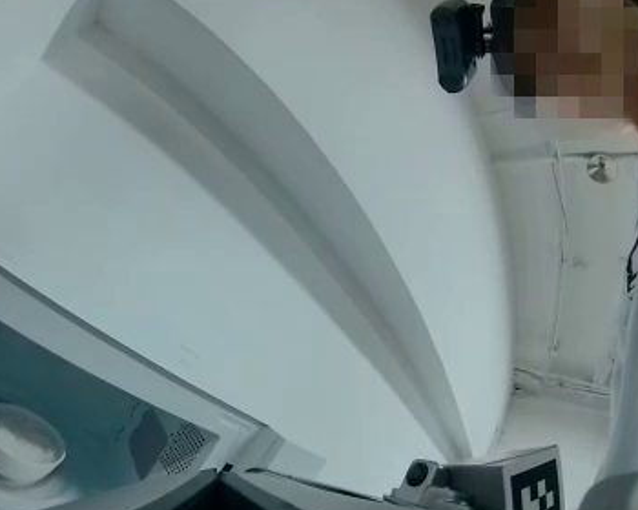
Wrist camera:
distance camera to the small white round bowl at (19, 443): 11.4 centimetres
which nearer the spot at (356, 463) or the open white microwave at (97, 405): The open white microwave at (97, 405)
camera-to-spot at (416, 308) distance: 82.0 centimetres
